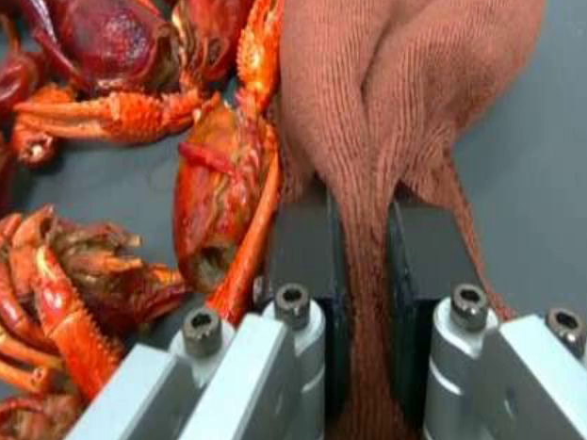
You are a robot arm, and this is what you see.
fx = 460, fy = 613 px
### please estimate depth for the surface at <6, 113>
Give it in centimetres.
15.2

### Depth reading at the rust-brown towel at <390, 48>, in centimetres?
12.9

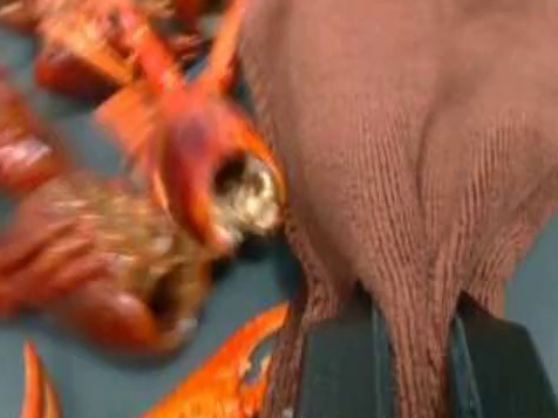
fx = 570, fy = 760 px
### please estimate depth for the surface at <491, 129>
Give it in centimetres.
13.2

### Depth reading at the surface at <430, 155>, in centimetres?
13.2

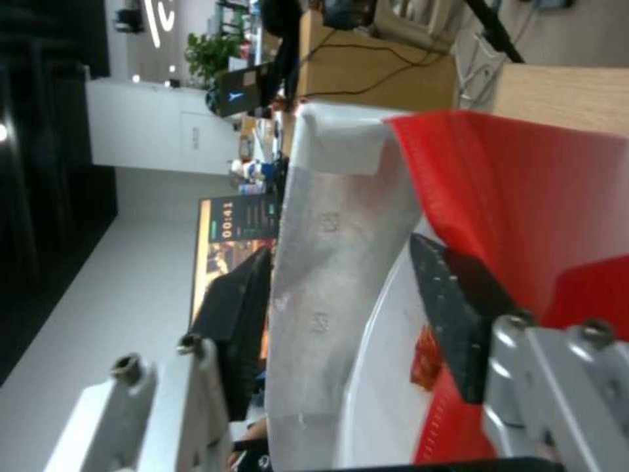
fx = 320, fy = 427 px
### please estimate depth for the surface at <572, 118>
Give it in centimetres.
37.3

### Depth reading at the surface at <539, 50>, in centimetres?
115.1

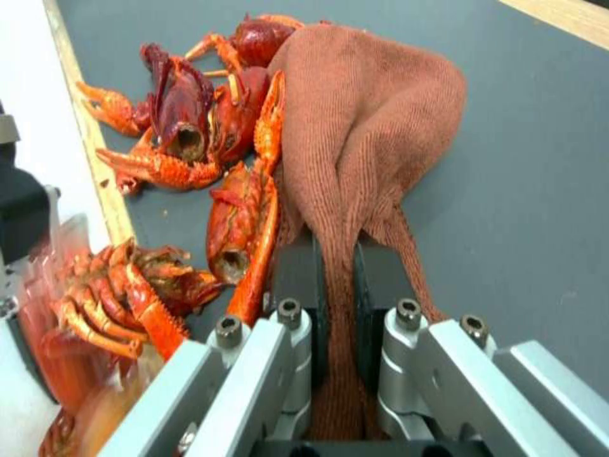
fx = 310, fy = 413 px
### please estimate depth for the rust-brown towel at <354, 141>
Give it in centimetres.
13.1

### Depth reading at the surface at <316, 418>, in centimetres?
10.1

